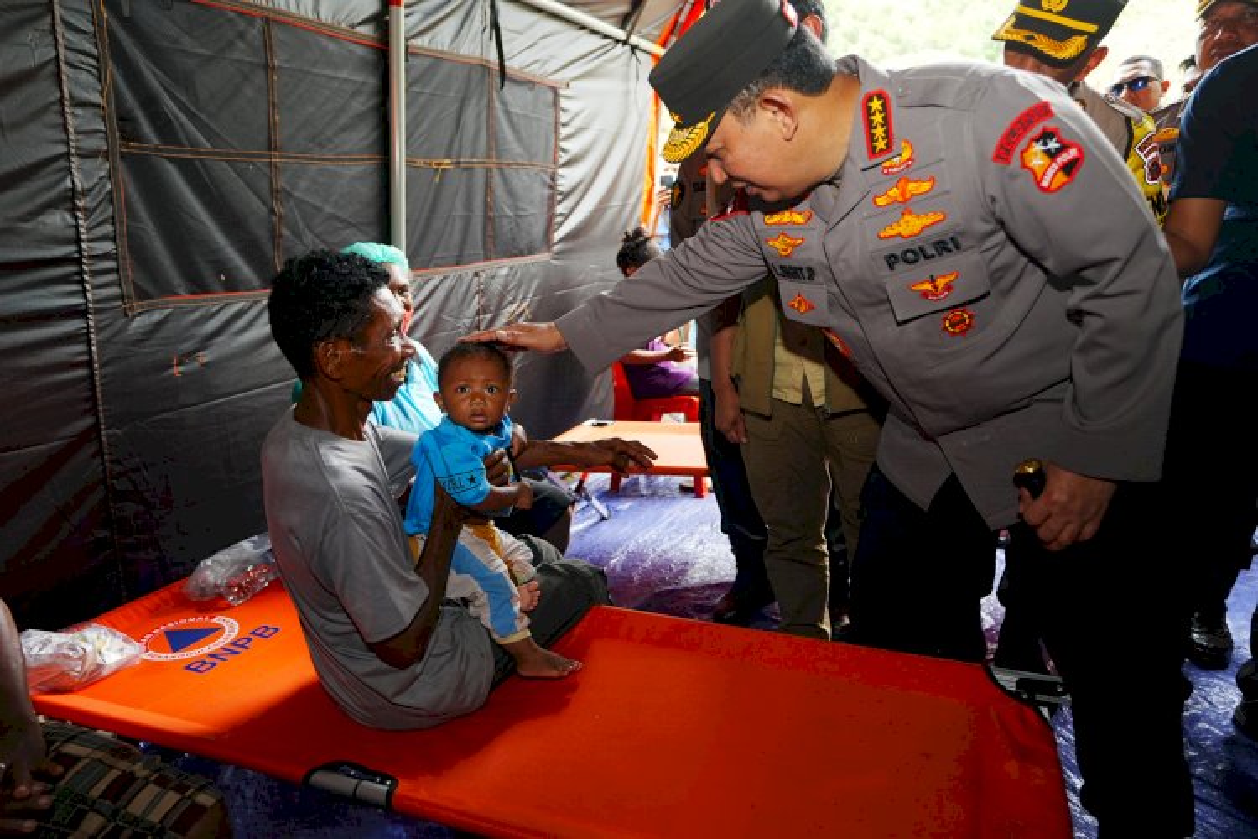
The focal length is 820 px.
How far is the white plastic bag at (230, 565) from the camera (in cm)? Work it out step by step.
Opposite edges: (187, 597), (273, 556)
Actual span ≈ 32.7 cm
Apparent span = √((273 - 187)² + (597 - 556)²) = 95 px
Distance = focal length × actual span / apparent span = 820 × 32.7 / 95 = 282.3 cm
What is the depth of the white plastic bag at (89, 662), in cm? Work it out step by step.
Opposite edges: (25, 663), (143, 650)
Actual span ≈ 31.6 cm
Apparent span = √((143 - 25)² + (663 - 650)²) = 119 px
Distance = focal length × actual span / apparent span = 820 × 31.6 / 119 = 217.7 cm
